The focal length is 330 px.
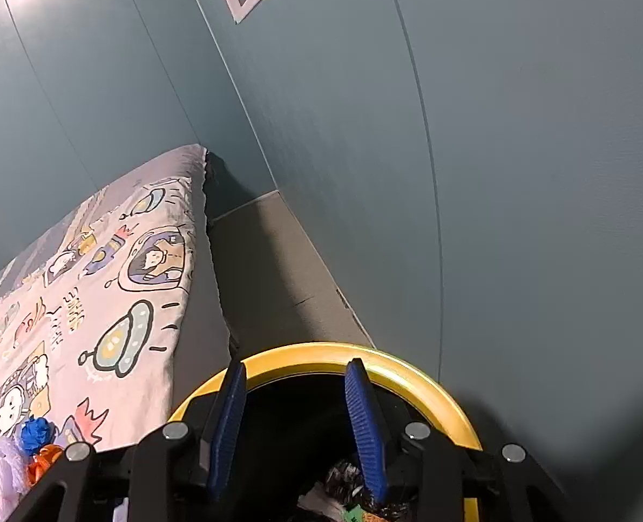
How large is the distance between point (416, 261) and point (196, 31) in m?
1.53

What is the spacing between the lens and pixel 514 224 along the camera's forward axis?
17.9 cm

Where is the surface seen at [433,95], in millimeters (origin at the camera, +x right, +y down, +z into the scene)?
(77, -113, 197)

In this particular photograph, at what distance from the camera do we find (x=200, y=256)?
0.74 meters

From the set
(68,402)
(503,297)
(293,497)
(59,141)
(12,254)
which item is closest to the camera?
(503,297)

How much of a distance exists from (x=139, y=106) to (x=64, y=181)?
57.2cm

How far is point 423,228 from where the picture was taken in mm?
315

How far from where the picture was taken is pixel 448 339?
1.187 ft

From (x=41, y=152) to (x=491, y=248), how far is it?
191.3 centimetres

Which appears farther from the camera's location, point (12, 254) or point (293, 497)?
point (12, 254)

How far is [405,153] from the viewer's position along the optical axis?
0.28 metres

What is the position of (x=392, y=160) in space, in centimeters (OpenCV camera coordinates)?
(7.0, -10.0, 31.2)

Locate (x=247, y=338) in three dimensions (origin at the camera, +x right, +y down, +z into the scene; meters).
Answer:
(-0.247, 0.260, 1.072)

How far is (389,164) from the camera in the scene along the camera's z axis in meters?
0.32

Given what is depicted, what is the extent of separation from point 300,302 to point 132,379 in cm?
75.3

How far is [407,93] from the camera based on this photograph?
0.23 meters

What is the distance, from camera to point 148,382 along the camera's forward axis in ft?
1.27

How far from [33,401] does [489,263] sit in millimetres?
752

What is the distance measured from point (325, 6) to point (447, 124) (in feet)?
0.60

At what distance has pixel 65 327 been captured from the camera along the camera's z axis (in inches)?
21.64

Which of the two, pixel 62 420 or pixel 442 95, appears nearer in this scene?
pixel 442 95

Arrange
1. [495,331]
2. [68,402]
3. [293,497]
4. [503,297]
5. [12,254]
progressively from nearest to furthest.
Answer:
[503,297]
[495,331]
[293,497]
[68,402]
[12,254]
